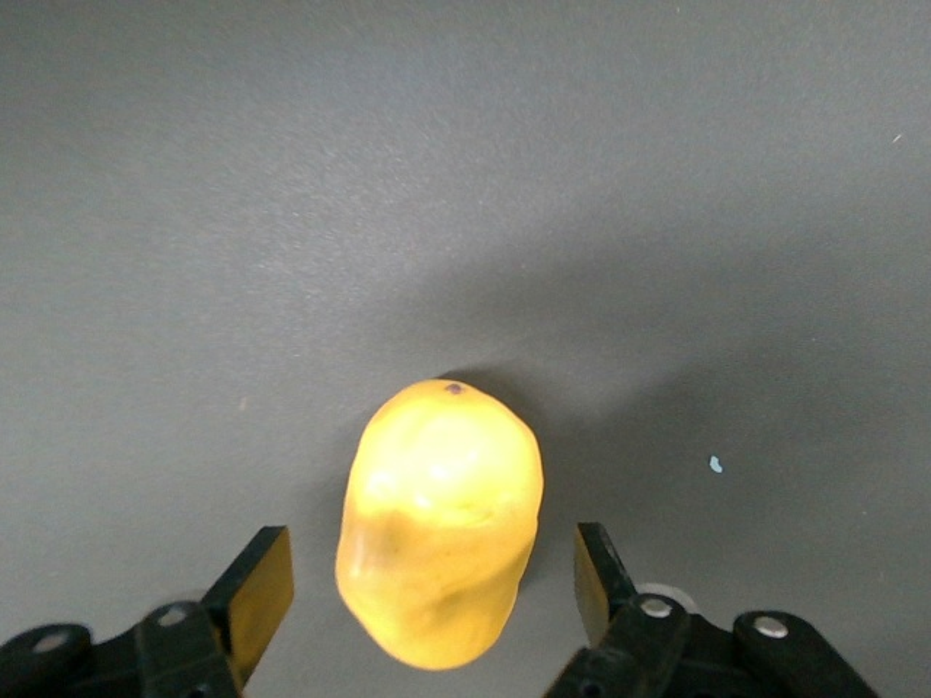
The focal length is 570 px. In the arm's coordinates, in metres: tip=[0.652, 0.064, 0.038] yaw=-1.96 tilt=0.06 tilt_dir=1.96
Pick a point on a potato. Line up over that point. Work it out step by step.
Potato: pixel (442, 509)
Spot straight below the gripper: (434, 568)
Error right in the image ~ 0.003 m
Error up in the image ~ 0.022 m
Image right, in the arm's axes = (cos(yaw), sin(yaw)) = (cos(-1.96), sin(-1.96)) = (-0.379, -0.925)
Image up, in the arm's axes = (-sin(yaw), cos(yaw)) = (0.925, -0.379)
Move = error right * image right + error up * image up = 0.003 * (-0.379, -0.925) + 0.022 * (0.925, -0.379) = (0.019, -0.011) m
Target = tip + move = (0.652, 0.064) + (0.019, -0.011) = (0.671, 0.053) m
Distance to move = sqrt(0.019**2 + (-0.011)**2) = 0.022 m
Already lined up (within 0.02 m)? 0.022 >= 0.02, so no
